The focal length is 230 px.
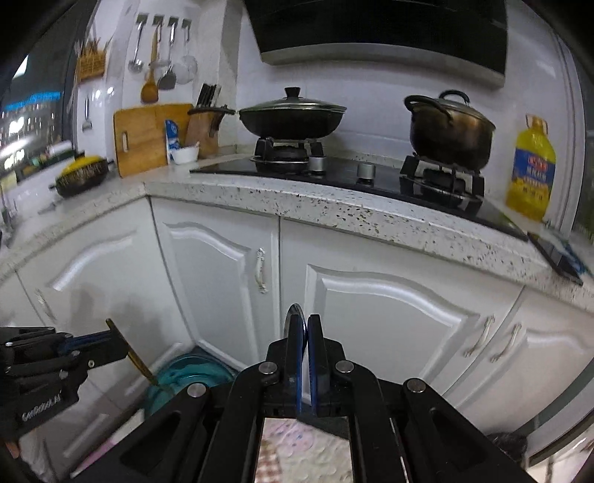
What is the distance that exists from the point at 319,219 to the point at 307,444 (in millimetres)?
326

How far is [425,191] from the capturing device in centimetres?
39.4

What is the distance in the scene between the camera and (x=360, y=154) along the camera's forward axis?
30.45 inches

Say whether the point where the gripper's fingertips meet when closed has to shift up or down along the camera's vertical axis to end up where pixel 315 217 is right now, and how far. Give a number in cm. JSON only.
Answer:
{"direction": "up", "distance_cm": 10.4}

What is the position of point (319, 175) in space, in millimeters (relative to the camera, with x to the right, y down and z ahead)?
(37, -163, 403)

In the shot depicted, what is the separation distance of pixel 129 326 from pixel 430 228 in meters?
0.836

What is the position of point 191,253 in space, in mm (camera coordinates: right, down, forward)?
(-291, -28, 569)

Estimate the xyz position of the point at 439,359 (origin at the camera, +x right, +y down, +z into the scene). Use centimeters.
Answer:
(28.4, 19.4, 37.1)

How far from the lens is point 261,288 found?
1.597 feet

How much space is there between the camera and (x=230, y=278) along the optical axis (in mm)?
535

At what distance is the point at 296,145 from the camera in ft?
2.092

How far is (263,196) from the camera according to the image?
353 mm

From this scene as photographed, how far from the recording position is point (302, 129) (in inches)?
20.97

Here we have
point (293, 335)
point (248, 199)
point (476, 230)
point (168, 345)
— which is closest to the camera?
point (293, 335)

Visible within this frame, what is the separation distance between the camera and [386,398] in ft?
0.215

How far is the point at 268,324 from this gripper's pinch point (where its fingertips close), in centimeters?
44.7

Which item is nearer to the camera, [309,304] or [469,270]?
[469,270]

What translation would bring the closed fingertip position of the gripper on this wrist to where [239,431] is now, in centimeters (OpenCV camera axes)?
(-1.8, 1.0, -8.0)

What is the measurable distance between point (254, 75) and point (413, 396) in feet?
3.810

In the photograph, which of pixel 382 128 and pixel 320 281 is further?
pixel 382 128

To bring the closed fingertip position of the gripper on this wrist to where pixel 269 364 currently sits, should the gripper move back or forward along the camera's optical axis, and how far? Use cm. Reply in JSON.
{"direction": "back", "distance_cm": 4.8}

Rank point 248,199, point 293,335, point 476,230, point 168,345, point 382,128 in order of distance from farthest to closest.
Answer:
point 168,345 > point 382,128 > point 248,199 > point 476,230 > point 293,335

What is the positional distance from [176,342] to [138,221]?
0.522 meters

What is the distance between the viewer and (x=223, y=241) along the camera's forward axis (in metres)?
0.486

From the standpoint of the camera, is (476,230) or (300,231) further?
(300,231)

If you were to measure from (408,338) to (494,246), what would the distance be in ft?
0.781

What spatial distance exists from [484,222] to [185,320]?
0.985m
